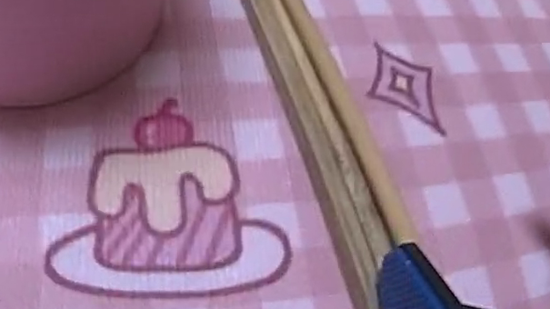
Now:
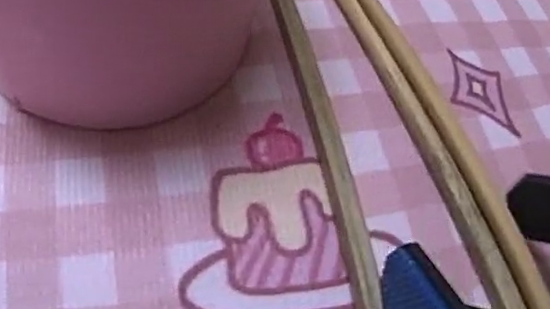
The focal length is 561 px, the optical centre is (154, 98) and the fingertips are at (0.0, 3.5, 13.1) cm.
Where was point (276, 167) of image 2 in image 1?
[160, 149]
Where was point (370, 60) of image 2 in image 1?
[274, 51]
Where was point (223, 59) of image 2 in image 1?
[121, 45]
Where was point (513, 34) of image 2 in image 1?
[456, 30]
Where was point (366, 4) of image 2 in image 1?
out of view
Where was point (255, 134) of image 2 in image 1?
[146, 118]
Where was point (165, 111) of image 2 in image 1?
[63, 92]
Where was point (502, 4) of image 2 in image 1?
out of view
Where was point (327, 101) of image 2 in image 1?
[226, 89]
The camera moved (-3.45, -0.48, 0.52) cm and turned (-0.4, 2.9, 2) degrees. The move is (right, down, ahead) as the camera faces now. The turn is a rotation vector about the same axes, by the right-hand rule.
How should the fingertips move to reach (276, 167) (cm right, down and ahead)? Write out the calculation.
In image 1: (160, 149)
Lens distortion: small
With the camera's turn undone = (160, 149) rotated by (0.4, -2.9, -2) degrees = (133, 145)
Shift in x = 133 - 276 = -143 px
Pixels from centre = 133 - 154 = -21 px
Depth = (focal length · move right - pixels from centre · move ahead) / shift = (561 · (-3.45) - (-21) · 0.52) / (-143) = (-1935.45 - (-10.92)) / (-143) = -1924.53 / (-143) = 13.5 cm
Right of the camera = (x - centre x) · depth / focal length = (276 - 154) · 13.5 / 561 = 2.9 cm
Down from the camera = (y - centre y) · depth / focal length = (167 - 98) · 13.5 / 561 = 1.7 cm
Offset = (right, down, depth) - fingertips = (2.9, 1.7, 13.5) - (0.0, 3.5, 13.1) = (2.9, -1.8, 0.4) cm
Would closing now pinch that exact spot? maybe
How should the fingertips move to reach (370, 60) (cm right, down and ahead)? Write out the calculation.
In image 1: (274, 51)
Lens distortion: too large to triangulate
Depth ≈ 15.5 cm
Right of the camera ≈ 6.3 cm
Down from the camera ≈ -1.1 cm
Offset = (right, down, depth) - fingertips = (6.3, -1.1, 15.5) - (0.0, 3.5, 13.1) = (6.3, -4.6, 2.4) cm
Would closing now pinch that exact spot? no
